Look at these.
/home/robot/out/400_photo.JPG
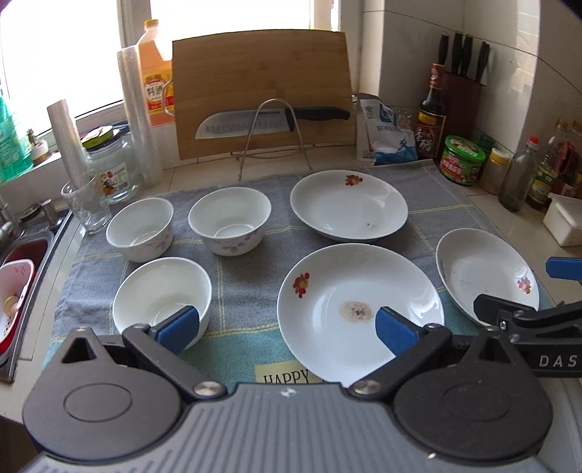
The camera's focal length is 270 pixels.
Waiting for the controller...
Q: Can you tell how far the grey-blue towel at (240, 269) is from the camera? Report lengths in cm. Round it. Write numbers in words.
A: thirty-five centimetres
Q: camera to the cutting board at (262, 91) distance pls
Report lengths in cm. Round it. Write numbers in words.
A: forty-six centimetres
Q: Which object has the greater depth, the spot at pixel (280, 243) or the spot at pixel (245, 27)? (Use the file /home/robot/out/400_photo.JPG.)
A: the spot at pixel (245, 27)
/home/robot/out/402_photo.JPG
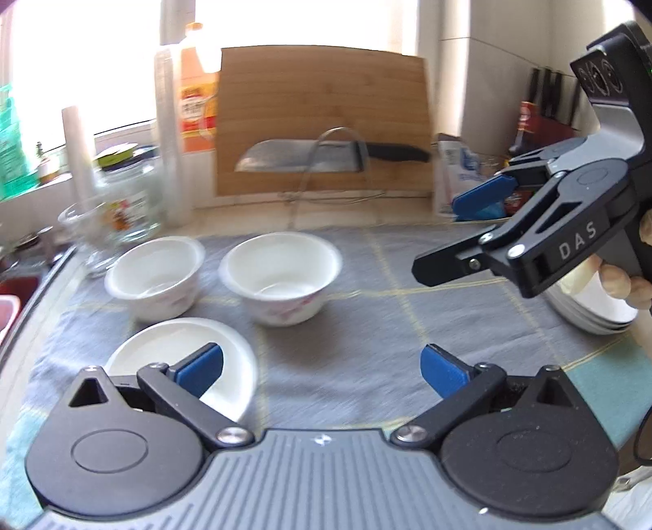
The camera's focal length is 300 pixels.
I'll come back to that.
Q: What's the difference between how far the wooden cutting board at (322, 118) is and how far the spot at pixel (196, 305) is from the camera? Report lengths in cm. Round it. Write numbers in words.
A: eleven centimetres
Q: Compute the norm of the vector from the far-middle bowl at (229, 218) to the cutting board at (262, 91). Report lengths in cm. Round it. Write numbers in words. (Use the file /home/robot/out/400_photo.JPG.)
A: twenty-six centimetres
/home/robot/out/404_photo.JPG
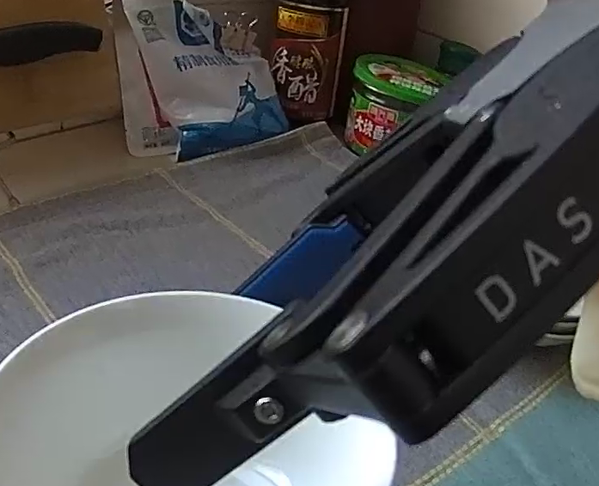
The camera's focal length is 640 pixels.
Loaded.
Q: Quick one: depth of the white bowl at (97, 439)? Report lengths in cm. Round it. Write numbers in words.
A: seventeen centimetres
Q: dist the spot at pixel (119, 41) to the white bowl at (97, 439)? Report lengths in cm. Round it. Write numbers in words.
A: forty-three centimetres
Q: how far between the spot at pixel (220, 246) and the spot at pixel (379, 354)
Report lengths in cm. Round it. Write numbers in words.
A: thirty-four centimetres
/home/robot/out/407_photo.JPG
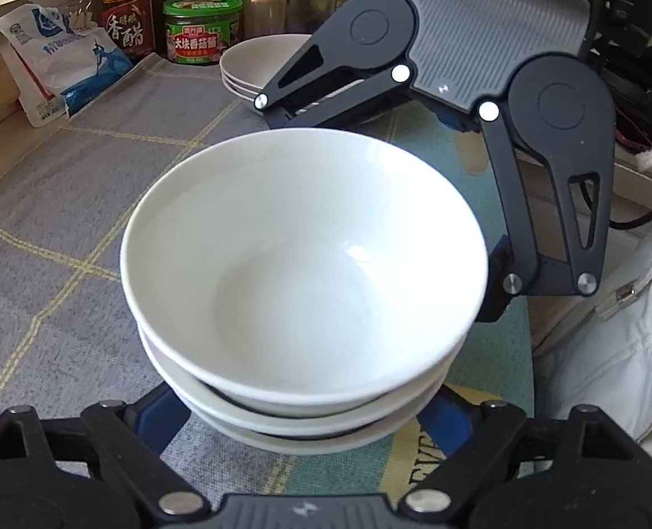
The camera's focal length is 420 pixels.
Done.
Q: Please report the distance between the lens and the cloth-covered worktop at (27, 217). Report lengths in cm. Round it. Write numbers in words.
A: twenty-five centimetres
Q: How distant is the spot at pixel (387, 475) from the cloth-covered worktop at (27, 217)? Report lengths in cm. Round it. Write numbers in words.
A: twenty-nine centimetres
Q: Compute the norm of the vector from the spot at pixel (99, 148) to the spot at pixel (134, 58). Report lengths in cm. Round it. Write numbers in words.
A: twenty-one centimetres
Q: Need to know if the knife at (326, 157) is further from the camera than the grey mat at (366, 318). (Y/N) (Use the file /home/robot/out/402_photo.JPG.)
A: Y
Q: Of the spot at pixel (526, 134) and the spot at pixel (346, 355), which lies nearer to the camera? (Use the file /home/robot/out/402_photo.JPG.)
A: the spot at pixel (346, 355)
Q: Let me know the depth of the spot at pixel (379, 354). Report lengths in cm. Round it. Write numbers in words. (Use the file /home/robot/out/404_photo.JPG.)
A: eight centimetres
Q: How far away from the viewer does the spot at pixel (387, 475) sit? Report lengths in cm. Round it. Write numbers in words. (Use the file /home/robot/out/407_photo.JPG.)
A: sixteen centimetres
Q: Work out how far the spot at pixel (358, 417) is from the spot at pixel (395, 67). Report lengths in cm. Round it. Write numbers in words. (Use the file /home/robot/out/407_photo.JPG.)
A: thirteen centimetres
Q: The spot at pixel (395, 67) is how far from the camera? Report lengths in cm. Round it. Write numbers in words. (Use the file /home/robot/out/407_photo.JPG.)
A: fifteen centimetres
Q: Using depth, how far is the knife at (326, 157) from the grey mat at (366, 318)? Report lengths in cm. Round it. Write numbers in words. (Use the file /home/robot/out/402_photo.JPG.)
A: twenty-five centimetres
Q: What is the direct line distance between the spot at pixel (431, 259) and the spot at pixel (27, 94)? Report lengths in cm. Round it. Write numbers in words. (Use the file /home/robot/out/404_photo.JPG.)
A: forty-one centimetres
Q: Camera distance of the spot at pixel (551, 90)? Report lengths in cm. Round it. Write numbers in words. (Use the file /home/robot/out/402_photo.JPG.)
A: forty-one centimetres
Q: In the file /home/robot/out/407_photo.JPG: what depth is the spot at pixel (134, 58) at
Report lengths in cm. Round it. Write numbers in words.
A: forty-five centimetres
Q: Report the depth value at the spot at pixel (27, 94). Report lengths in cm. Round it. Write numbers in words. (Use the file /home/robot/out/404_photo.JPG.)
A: forty-two centimetres
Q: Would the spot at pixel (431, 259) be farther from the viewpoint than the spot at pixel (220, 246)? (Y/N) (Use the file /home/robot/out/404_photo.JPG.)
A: N
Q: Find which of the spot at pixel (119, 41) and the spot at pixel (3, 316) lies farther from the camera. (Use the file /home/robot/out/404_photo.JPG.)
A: the spot at pixel (119, 41)
